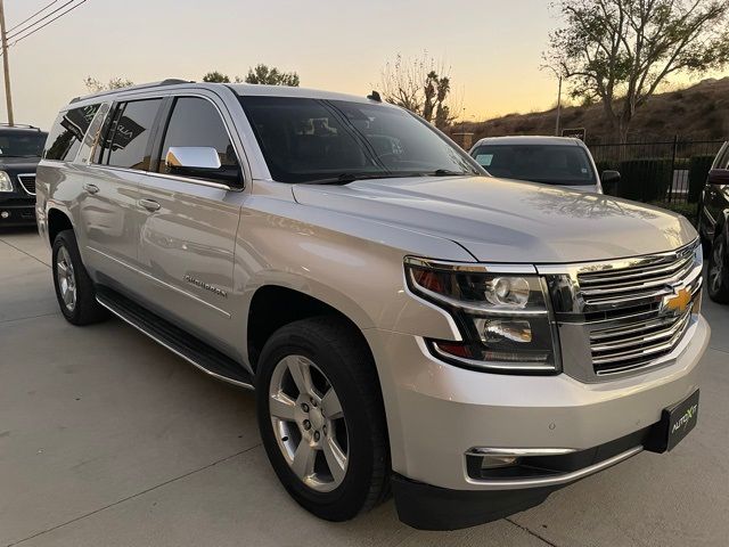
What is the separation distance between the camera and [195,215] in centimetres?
317

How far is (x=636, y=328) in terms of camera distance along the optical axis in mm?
2141

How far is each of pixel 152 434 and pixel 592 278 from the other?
251 centimetres

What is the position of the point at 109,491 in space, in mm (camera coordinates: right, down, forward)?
(-1180, 1011, 2797)

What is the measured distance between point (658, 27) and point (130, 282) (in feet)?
80.2

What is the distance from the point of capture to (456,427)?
1.91m

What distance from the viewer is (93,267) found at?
4.67 m

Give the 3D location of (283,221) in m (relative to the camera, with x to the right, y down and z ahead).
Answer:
(-0.35, -0.22, 2.61)

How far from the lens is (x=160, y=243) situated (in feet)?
11.6

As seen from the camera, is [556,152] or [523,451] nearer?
[523,451]

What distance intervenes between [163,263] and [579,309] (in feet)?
8.02

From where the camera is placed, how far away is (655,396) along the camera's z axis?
2146 millimetres

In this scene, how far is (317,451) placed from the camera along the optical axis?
2553 mm

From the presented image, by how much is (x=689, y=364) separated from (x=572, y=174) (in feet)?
18.7

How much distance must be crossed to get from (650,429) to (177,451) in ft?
7.47

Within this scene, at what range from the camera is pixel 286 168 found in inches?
116

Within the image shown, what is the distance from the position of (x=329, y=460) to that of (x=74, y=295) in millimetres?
3632

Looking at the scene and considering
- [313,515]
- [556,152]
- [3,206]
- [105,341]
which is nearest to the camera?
[313,515]

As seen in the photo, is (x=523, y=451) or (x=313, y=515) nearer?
(x=523, y=451)

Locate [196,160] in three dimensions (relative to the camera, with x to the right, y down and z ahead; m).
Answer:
(-0.80, -0.54, 2.88)

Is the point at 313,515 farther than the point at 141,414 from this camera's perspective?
No

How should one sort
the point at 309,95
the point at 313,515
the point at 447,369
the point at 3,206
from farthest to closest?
the point at 3,206 > the point at 309,95 > the point at 313,515 > the point at 447,369

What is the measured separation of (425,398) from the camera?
1943mm
